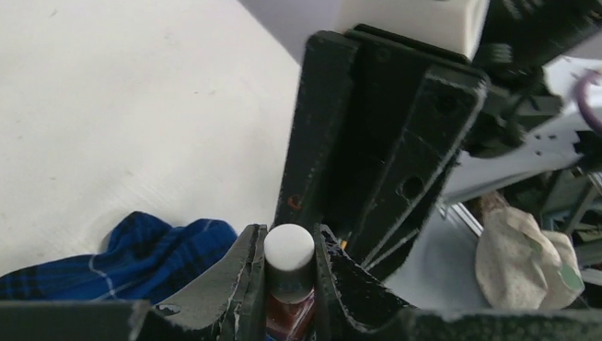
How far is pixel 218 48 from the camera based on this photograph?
582 millimetres

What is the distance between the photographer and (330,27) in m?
0.69

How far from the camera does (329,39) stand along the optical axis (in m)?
0.16

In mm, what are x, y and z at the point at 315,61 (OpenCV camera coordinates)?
(6, -44, 162)

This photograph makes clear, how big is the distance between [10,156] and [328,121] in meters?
0.33

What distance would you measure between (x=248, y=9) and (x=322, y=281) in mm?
671

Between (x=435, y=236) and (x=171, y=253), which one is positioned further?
(x=435, y=236)

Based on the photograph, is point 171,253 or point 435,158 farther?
point 171,253

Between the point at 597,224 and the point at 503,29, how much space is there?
2794 mm

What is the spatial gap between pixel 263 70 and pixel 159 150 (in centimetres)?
24.4

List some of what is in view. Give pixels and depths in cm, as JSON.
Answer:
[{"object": "white cap", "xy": [288, 248], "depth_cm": 11.9}, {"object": "crumpled cloth", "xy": [519, 250], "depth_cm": 74.7}]

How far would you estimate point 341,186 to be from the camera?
19.7 cm

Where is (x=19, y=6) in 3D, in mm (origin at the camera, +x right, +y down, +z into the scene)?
(-293, -170, 414)

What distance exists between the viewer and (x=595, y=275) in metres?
2.44

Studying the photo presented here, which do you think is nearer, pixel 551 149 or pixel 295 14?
pixel 551 149

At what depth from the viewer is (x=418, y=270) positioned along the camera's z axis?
68.2cm

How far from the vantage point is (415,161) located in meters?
0.15

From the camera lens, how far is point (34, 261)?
0.33 metres
